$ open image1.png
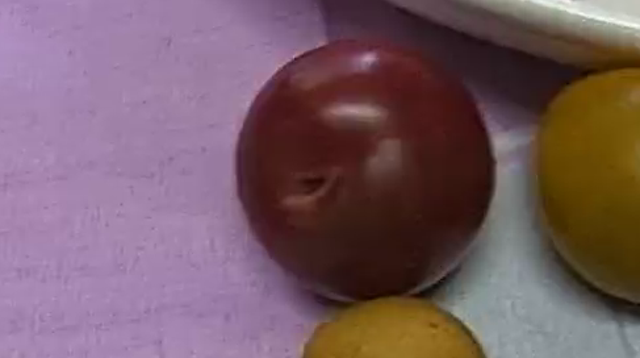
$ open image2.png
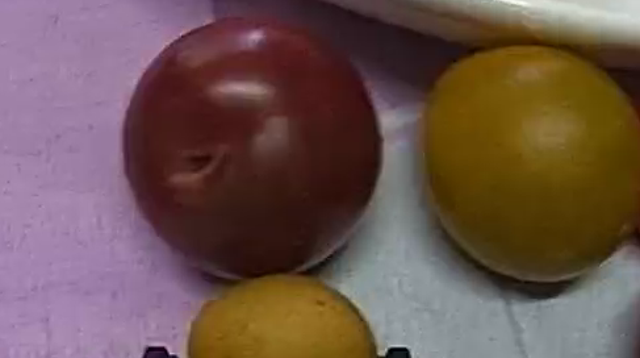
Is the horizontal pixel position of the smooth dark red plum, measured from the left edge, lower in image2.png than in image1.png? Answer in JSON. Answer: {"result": "yes"}
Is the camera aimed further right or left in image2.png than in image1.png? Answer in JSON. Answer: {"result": "right"}
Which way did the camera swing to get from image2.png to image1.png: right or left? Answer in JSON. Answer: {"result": "left"}
